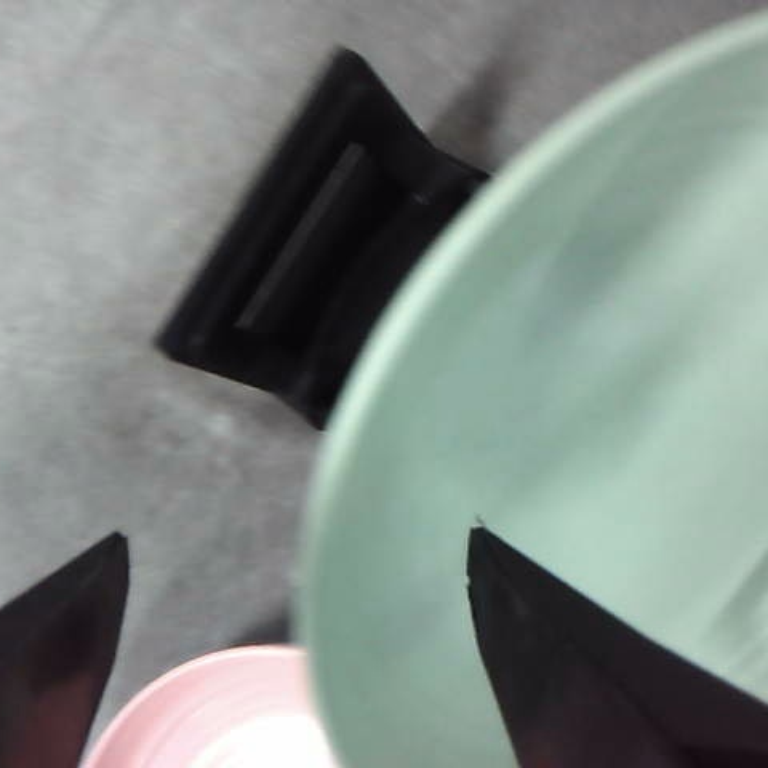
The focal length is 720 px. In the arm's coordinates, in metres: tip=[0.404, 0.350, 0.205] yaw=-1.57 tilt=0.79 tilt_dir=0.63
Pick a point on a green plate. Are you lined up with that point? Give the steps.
Green plate: at (568, 402)
Spot straight below the gripper: (342, 556)
Error right in the picture ≈ 0.037 m
Error up in the picture ≈ 0.034 m
Picture right, in the arm's axes = (cos(yaw), sin(yaw)) = (cos(-1.57), sin(-1.57)) = (0.001, -1.000)
Picture up, in the arm's axes = (-sin(yaw), cos(yaw)) = (1.000, 0.001)
Move = error right × picture right + error up × picture up = 0.037 × (0.001, -1.000) + 0.034 × (1.000, 0.001) = (0.034, -0.037) m
New position = tip + move = (0.404, 0.350) + (0.034, -0.037) = (0.438, 0.313) m
Distance to move = √(0.034² + (-0.037)²) = 0.050 m
Lined up (within 0.02 m)? 0.050 ≥ 0.02, so no
